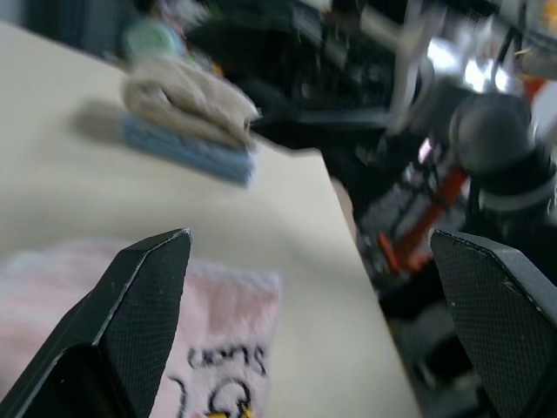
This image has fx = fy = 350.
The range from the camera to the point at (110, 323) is 5.9 cm.
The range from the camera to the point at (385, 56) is 17.4 cm.
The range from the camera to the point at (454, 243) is 8.9 cm.
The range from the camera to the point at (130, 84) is 35.5 cm.
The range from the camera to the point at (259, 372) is 20.5 cm.
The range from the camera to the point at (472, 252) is 8.1 cm.
